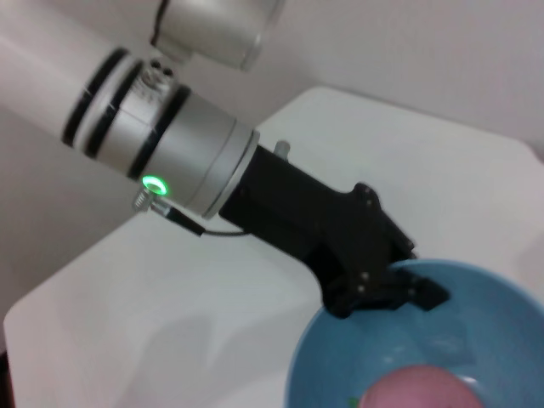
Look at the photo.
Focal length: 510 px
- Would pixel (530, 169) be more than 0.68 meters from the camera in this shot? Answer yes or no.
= No.
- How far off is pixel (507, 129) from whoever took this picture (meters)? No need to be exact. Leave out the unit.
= 0.54
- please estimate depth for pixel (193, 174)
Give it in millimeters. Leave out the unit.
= 284
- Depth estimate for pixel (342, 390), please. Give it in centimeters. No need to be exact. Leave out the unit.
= 38
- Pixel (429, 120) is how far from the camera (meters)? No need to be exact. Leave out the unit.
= 0.63
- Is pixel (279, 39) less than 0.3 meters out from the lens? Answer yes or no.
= No.
